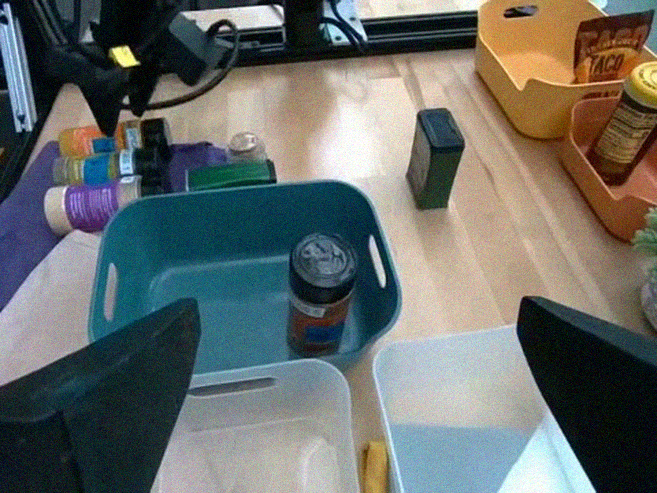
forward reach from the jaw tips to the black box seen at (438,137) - 31.9 cm
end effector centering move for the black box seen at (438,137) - Right 10.2 cm, up 0.9 cm
